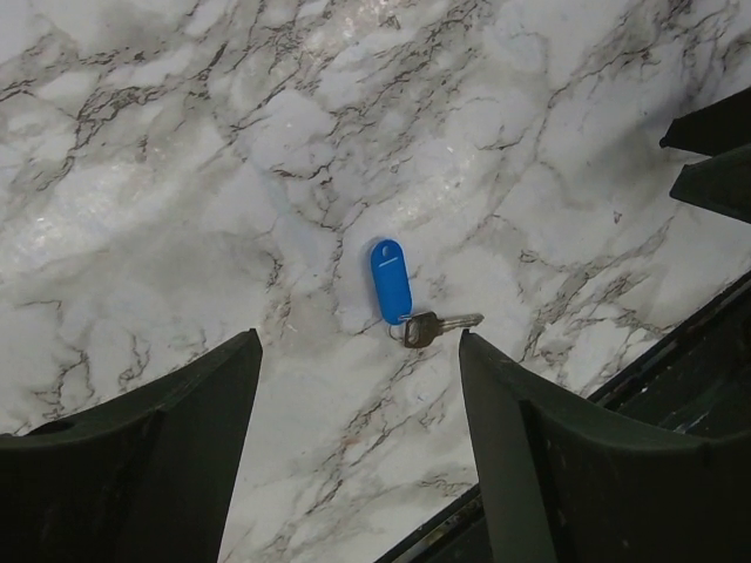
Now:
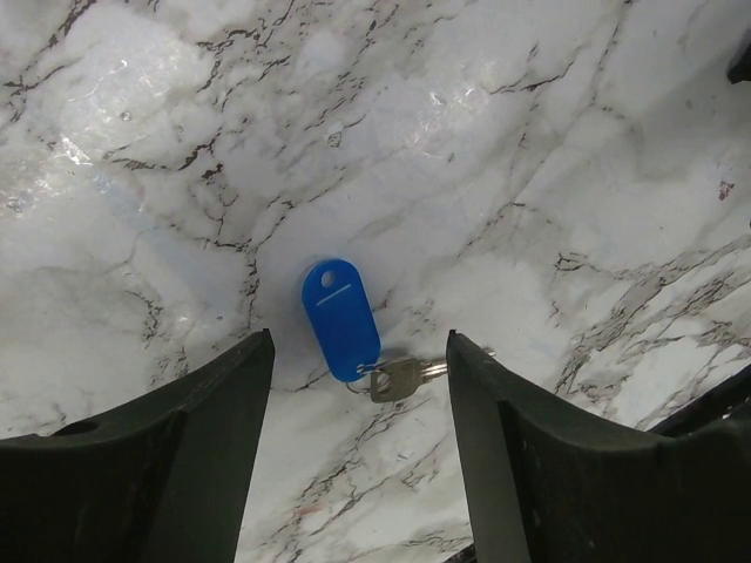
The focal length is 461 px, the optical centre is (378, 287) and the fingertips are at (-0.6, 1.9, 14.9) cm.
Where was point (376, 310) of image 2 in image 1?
[411, 278]
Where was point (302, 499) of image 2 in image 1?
[348, 429]
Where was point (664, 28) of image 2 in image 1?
[570, 122]
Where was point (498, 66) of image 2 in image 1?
[483, 135]
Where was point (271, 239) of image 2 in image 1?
[353, 225]
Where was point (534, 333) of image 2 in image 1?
[508, 306]
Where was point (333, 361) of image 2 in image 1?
[385, 310]
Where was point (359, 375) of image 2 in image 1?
[400, 322]
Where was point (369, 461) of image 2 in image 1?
[397, 400]
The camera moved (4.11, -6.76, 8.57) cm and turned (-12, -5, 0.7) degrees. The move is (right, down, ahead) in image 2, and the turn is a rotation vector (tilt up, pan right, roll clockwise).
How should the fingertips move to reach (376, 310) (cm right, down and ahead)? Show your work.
In image 1: (411, 278)
Lens distortion: small
Without the rotation = (411, 278) rotated by (12, 5, -0.7) degrees = (453, 178)
Shift in y = 178 - 310 = -132 px
Pixels from centre = 178 - 287 = -109 px
Depth = (focal length · move down - pixels from centre · move ahead) / shift = (461 · (-6.76) - (-109) · 8.57) / (-132) = (-3116.36 - (-934.13)) / (-132) = -2182.23 / (-132) = 16.5 cm
Right of the camera = (x - centre x) · depth / focal length = (376 - 378) · 16.5 / 461 = -0.1 cm
Down from the camera = (y - centre y) · depth / focal length = (310 - 287) · 16.5 / 461 = 0.8 cm
Offset = (right, down, depth) - fingertips = (-0.1, 0.8, 16.5) - (-0.6, 1.9, 14.9) = (0.5, -1.1, 1.6) cm
Would the fingertips close on that exact spot? no
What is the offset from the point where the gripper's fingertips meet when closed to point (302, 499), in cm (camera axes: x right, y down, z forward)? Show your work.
In image 1: (348, 429)
Lens distortion: small
Without the rotation = (348, 429) rotated by (12, 5, -0.7) degrees = (390, 328)
Shift in y = 328 - 499 = -171 px
Pixels from centre = 328 - 287 = 41 px
Depth = (focal length · move down - pixels from centre · move ahead) / shift = (461 · (-6.76) - 41 · 8.57) / (-171) = (-3116.36 - 351.37) / (-171) = -3467.73 / (-171) = 20.3 cm
Right of the camera = (x - centre x) · depth / focal length = (302 - 378) · 20.3 / 461 = -3.3 cm
Down from the camera = (y - centre y) · depth / focal length = (499 - 287) · 20.3 / 461 = 9.3 cm
Offset = (right, down, depth) - fingertips = (-3.3, 9.3, 20.3) - (-0.6, 1.9, 14.9) = (-2.7, 7.4, 5.4) cm
Would the fingertips close on that exact spot? no
